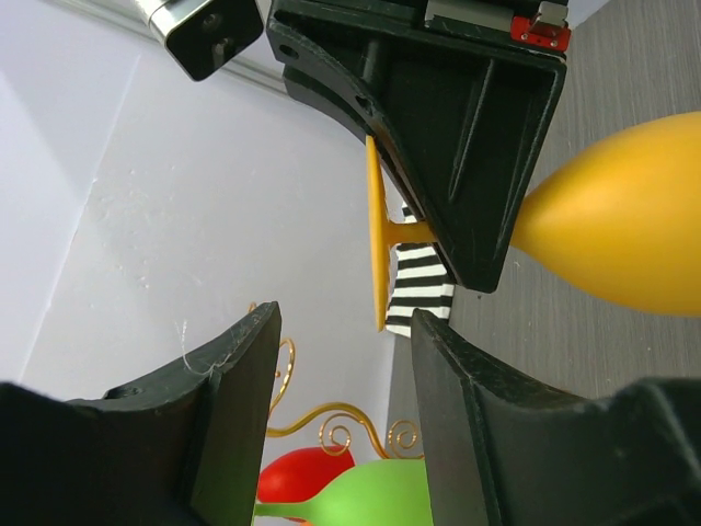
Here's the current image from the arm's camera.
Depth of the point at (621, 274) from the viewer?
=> About 149 millimetres
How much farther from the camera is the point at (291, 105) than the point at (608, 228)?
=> About 735 millimetres
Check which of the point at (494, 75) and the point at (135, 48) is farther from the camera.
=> The point at (135, 48)
